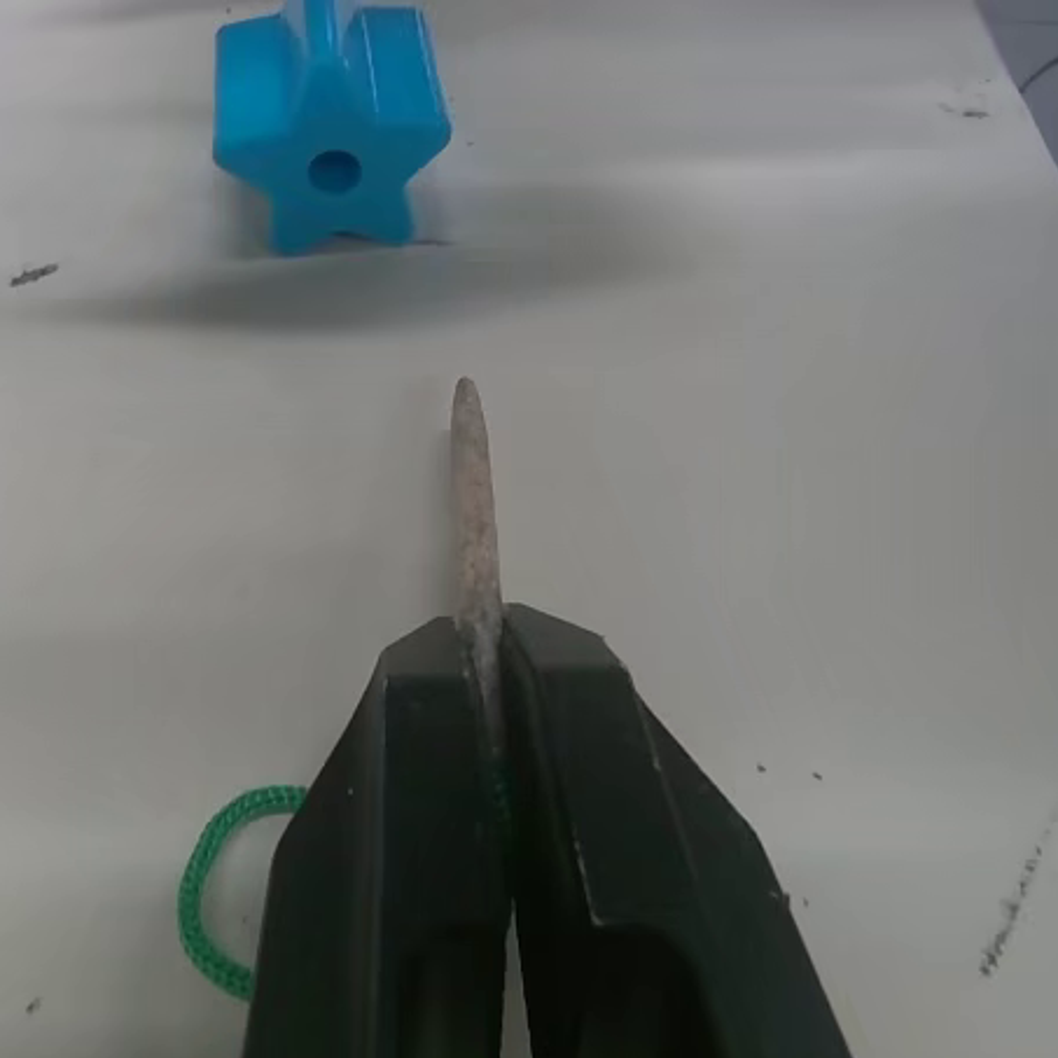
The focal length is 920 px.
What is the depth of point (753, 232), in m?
0.141
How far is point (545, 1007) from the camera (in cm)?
6.8
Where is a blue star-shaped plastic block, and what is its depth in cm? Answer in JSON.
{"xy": [330, 87], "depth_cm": 11.7}
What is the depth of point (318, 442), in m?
0.123
